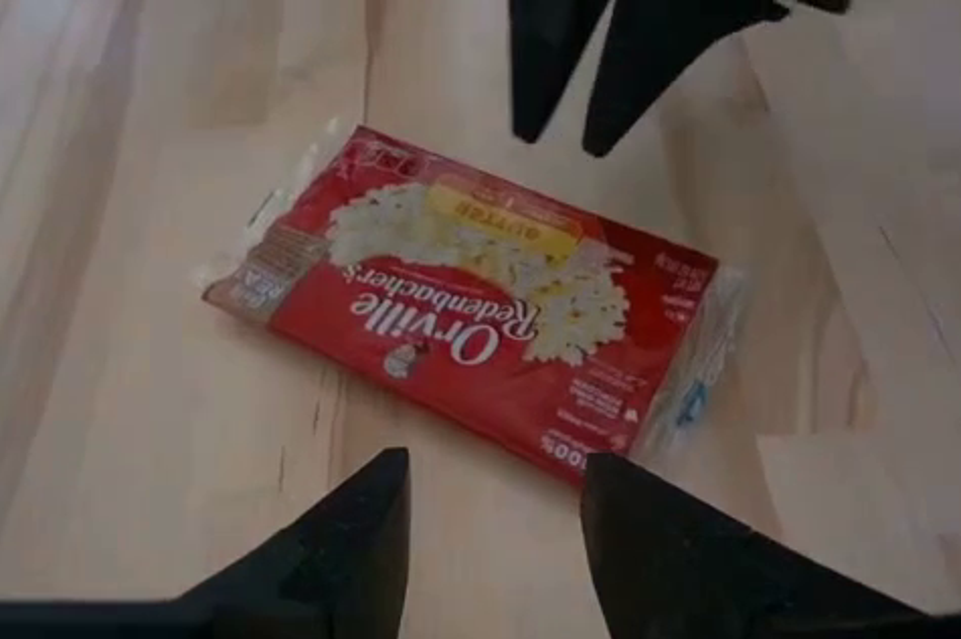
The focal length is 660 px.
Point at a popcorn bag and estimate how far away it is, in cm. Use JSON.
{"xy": [510, 306], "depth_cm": 22.9}
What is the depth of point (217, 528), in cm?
21.2
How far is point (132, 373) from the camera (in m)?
0.24
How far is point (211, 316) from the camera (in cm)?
25.3
